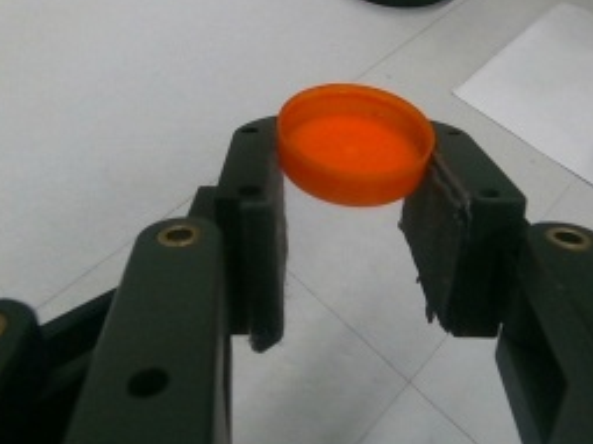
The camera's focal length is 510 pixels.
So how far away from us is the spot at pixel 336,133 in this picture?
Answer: 0.108 metres.
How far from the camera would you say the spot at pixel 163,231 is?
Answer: 0.080 metres.
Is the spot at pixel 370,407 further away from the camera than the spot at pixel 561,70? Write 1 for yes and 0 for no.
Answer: 0
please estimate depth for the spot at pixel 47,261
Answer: 0.160 metres.
